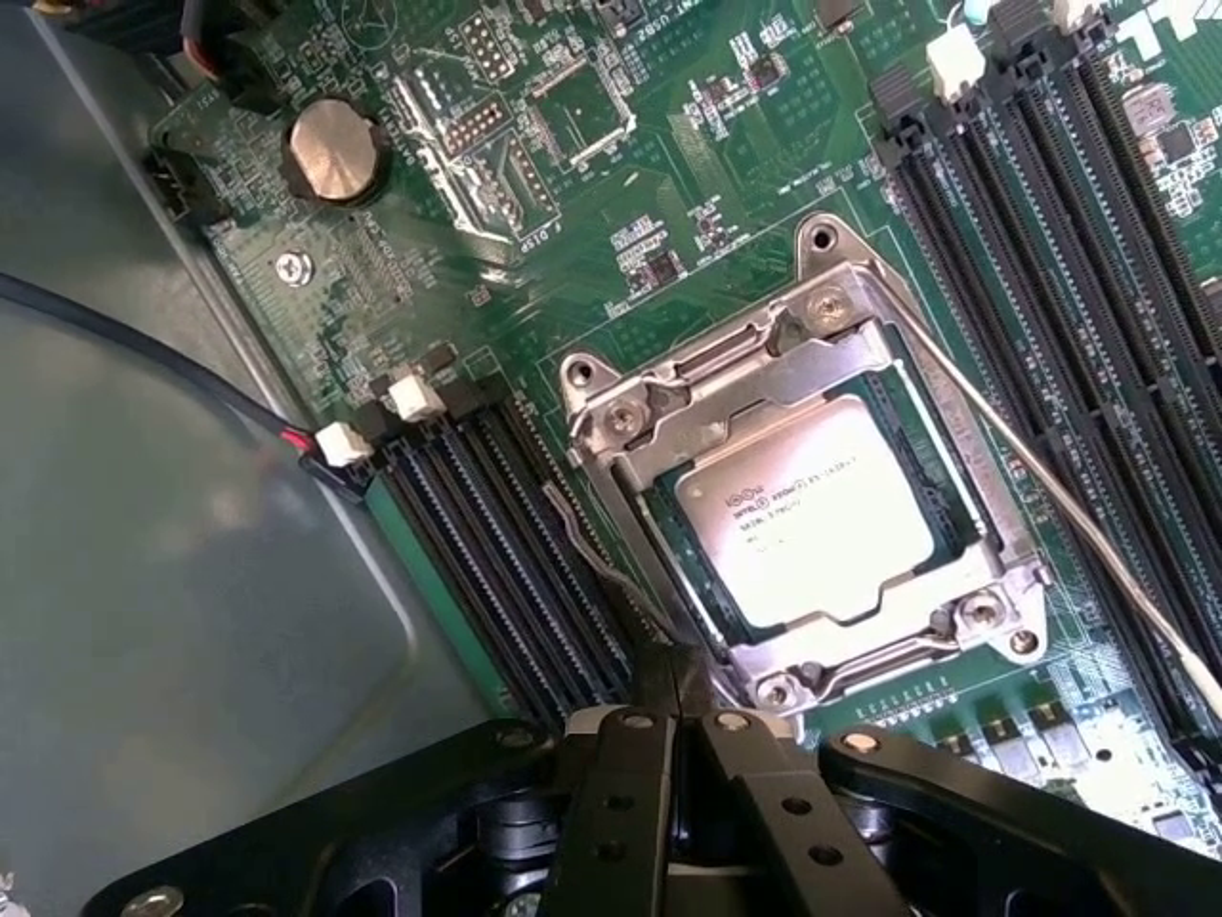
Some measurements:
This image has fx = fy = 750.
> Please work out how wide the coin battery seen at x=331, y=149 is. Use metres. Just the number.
0.019
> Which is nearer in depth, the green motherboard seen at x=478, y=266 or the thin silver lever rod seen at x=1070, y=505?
thin silver lever rod
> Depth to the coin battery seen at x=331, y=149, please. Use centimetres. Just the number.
15.9
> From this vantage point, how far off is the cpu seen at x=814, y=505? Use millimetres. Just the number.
154
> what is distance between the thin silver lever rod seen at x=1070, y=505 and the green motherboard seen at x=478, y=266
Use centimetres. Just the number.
12.7
